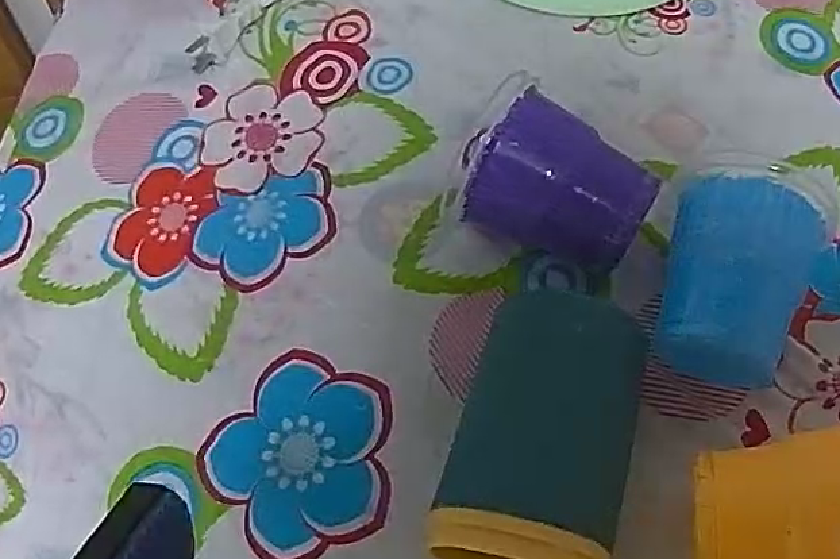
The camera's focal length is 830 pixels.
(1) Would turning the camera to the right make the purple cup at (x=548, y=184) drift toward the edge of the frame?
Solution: No.
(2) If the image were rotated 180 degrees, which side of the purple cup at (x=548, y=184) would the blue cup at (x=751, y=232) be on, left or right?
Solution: Left.
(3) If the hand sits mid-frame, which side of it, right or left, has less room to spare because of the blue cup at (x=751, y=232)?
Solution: Right.
